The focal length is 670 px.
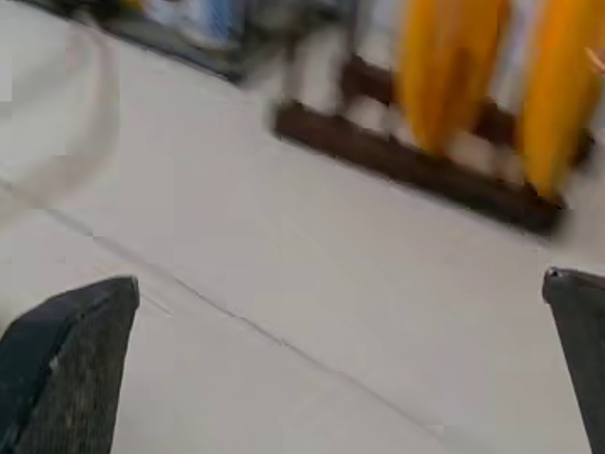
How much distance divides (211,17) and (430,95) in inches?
8.59

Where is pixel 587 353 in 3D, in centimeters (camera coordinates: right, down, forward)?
(3.9, 1.7, 9.3)

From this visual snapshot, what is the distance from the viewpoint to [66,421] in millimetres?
72

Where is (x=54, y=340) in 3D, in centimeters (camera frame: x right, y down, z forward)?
(-2.7, 1.3, 7.3)

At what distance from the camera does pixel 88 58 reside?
56.7 centimetres

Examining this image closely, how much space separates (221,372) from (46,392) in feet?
0.842

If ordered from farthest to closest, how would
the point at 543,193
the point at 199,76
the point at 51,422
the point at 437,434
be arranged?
the point at 199,76 > the point at 543,193 > the point at 437,434 > the point at 51,422

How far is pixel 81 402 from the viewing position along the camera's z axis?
0.253 ft

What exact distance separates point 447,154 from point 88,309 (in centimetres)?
40.5

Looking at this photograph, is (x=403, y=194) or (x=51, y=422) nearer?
(x=51, y=422)

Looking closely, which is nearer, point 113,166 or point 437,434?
point 437,434

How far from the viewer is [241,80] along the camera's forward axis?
21.92 inches

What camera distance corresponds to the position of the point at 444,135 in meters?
0.446

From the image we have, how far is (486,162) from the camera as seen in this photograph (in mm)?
489

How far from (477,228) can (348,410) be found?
0.180 meters

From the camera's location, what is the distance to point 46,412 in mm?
67

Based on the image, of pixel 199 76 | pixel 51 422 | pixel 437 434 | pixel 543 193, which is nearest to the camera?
pixel 51 422

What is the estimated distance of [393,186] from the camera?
0.464m

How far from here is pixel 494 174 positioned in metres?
0.463

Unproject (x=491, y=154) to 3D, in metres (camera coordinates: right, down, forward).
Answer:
(0.138, -0.053, 0.496)

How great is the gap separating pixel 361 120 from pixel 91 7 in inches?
10.37

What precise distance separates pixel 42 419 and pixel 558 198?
0.424 meters
